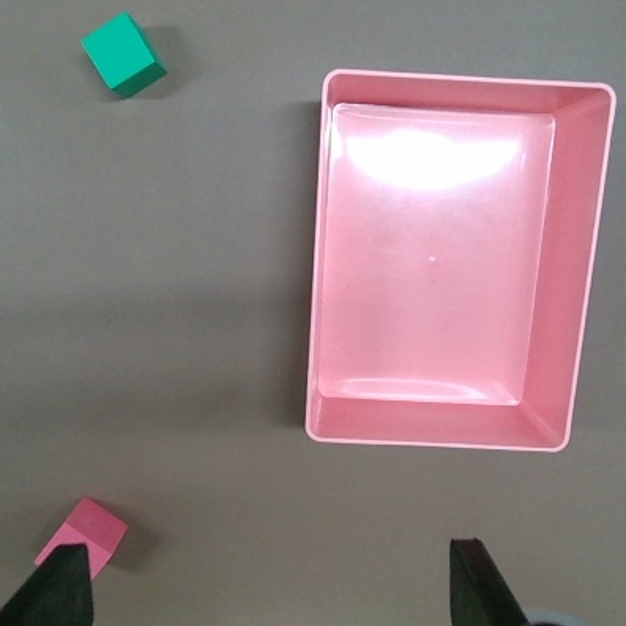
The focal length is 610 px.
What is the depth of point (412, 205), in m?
0.611
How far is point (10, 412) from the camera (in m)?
0.656
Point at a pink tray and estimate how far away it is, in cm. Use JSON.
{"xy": [459, 183], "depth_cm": 60.6}
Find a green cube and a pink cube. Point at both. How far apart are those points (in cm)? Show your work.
Green cube: at (115, 48), depth ≈ 53.8 cm
Pink cube: at (92, 525), depth ≈ 62.8 cm
Gap in the image plane ≈ 45.7 cm
Depth gap = 62.8 - 53.8 = 9.0 cm
Distance = √(gap in the image plane² + depth gap²) = √(45.7² + 9.0²) = 46.6 cm
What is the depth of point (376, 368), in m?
0.647
